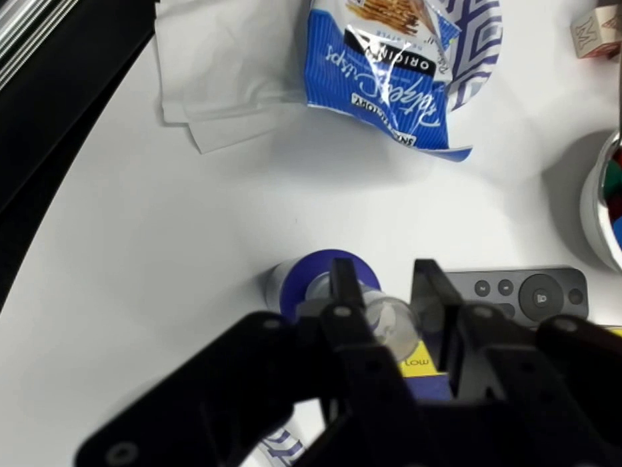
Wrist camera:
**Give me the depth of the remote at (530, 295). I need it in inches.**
15.5 in from the camera.

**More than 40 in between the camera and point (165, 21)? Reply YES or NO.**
NO

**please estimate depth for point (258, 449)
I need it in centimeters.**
Maybe 35.7 cm.

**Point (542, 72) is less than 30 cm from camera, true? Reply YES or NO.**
NO

